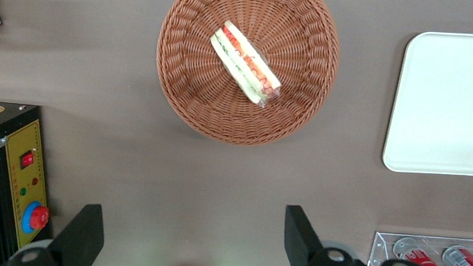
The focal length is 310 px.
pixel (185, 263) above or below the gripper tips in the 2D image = below
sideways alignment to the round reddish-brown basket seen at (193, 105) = left: 0.03 m
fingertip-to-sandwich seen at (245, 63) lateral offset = right: 0.05 m
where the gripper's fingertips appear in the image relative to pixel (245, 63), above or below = below
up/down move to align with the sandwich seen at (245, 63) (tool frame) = up: 0.07 m
